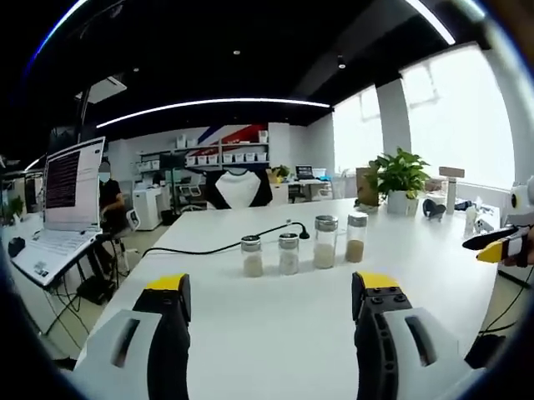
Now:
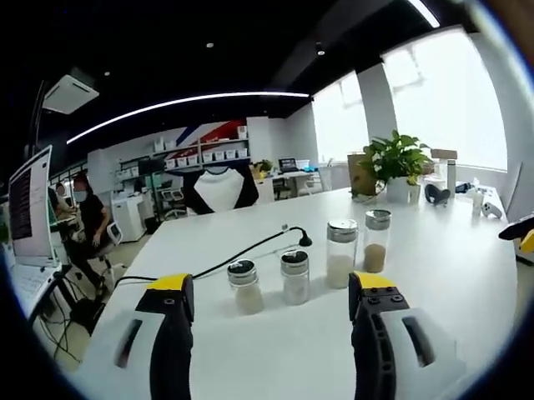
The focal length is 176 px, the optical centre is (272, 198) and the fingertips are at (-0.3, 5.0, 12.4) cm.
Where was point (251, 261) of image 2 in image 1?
[257, 236]
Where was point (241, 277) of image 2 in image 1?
[250, 245]
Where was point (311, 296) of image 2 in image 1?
[300, 271]
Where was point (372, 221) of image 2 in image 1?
[353, 219]
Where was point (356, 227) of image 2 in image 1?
[336, 221]
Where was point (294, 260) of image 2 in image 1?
[288, 238]
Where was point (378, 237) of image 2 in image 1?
[358, 234]
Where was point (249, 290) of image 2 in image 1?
[254, 259]
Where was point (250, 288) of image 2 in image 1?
[255, 257]
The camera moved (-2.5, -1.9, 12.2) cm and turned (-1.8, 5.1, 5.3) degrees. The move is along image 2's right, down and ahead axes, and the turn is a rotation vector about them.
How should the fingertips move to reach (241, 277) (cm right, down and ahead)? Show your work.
In image 1: (250, 245)
Lens distortion: too large to triangulate
Depth by eye ~ 22.6 cm
Right of the camera ~ -4.3 cm
Down from the camera ~ 11.2 cm
From the fingertips = (right, down, depth) - fingertips = (-4.3, 11.2, 22.6) - (-0.3, 5.0, 12.4) = (-4.0, 6.2, 10.2) cm
Between the fingers? no
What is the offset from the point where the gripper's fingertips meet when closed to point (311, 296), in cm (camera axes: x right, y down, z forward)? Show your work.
In image 1: (300, 271)
Lens distortion: too large to triangulate
Depth by eye ~ 27.2 cm
Right of the camera ~ 6.9 cm
Down from the camera ~ 17.4 cm
From the fingertips = (right, down, depth) - fingertips = (6.9, 17.4, 27.2) - (-0.3, 5.0, 12.4) = (7.2, 12.4, 14.8) cm
Between the fingers? no
